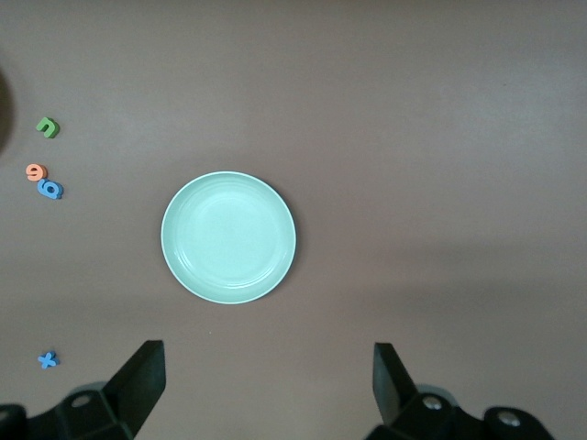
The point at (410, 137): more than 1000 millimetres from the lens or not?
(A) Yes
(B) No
B
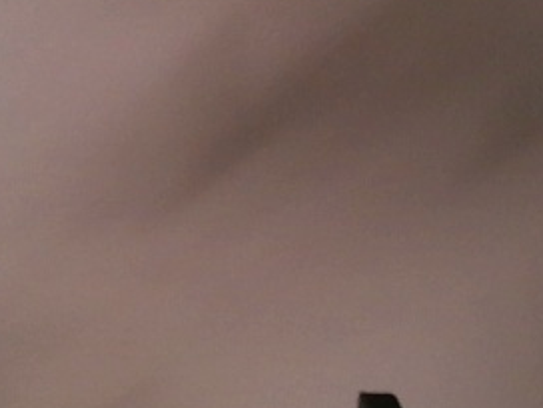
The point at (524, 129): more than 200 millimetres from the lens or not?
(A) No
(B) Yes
B
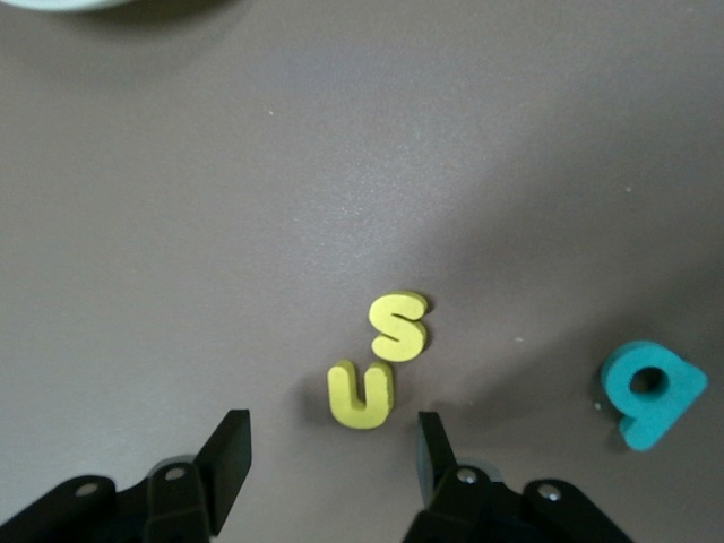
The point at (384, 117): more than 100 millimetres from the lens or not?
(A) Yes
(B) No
A
